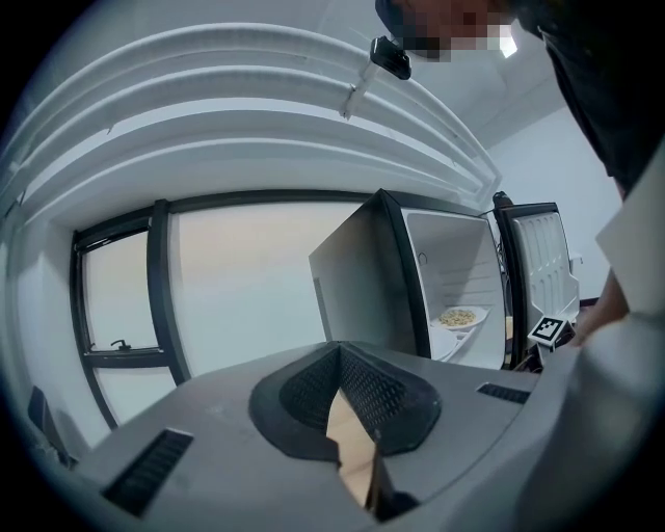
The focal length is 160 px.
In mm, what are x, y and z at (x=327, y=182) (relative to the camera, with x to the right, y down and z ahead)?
(-47, -561, 988)

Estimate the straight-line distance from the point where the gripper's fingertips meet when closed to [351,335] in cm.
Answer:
18.9

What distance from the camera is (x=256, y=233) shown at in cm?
87.5

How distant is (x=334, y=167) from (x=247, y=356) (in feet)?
3.925

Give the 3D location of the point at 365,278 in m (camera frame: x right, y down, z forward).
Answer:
(0.041, 0.019, 0.211)

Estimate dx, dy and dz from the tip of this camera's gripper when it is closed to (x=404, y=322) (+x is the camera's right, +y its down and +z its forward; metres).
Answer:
(0.068, 0.009, 0.047)

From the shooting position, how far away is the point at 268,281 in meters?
0.853

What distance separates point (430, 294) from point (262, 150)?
98.8cm

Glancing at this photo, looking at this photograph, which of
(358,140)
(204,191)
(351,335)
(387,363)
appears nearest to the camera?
(387,363)

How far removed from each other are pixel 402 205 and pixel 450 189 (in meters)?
1.891

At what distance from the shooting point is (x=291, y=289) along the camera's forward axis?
0.890 meters

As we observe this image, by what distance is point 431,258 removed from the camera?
0.484m

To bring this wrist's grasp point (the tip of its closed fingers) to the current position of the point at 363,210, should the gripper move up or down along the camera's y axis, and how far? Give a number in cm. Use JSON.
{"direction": "up", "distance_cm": 12.3}

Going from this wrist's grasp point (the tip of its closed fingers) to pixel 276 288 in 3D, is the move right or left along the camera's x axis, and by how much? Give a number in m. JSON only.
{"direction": "left", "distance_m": 0.338}

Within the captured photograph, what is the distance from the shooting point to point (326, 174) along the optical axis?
0.898 meters

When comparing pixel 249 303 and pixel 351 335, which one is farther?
pixel 249 303

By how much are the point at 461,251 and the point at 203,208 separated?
1.279m

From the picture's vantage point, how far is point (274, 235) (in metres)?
0.916

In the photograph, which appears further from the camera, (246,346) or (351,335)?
(246,346)

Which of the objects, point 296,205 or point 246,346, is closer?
point 246,346

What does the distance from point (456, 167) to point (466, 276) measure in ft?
5.655

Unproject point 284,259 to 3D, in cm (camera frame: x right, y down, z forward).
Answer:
(-30.1, -3.6, 91.0)

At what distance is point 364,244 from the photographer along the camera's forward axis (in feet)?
0.660

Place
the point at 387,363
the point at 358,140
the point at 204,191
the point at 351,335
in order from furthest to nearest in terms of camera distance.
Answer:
the point at 358,140 > the point at 204,191 > the point at 351,335 > the point at 387,363

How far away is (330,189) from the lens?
108.0cm

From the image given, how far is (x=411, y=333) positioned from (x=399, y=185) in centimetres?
134.9

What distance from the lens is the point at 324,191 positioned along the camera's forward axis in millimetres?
1074
